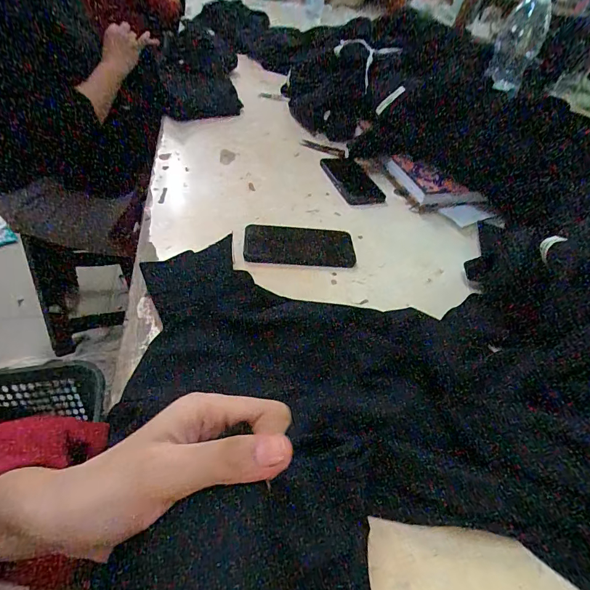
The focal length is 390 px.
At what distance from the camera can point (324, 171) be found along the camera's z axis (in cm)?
74.0

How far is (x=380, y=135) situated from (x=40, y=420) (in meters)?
0.75

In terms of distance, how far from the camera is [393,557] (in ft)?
1.03

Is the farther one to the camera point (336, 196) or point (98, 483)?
point (336, 196)

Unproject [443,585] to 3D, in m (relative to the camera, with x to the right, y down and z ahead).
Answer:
(0.118, 0.230, 0.306)

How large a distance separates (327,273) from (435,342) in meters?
0.20

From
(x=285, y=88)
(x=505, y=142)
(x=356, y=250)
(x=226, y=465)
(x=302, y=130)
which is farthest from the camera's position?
(x=285, y=88)

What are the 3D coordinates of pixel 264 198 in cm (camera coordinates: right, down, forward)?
(-5.3, -16.8, 67.3)

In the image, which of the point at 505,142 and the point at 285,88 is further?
the point at 285,88

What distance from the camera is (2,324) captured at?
53.66 inches

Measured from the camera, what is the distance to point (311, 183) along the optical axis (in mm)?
711

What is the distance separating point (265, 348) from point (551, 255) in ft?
1.11

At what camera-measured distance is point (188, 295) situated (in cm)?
45.3

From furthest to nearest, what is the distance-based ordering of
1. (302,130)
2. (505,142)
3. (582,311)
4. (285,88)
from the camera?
(285,88) > (302,130) > (505,142) > (582,311)

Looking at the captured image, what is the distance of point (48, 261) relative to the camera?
4.070 feet

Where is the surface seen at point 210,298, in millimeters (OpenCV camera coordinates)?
(-99, 4, 453)

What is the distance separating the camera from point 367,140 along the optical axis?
30.84 inches

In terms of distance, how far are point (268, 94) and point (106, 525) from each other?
1.04 m

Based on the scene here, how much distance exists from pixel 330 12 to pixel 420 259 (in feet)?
5.29

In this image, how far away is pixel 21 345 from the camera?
134.6cm

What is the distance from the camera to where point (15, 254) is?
1402 millimetres

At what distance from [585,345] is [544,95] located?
23.56 inches

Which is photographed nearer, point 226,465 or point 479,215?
point 226,465
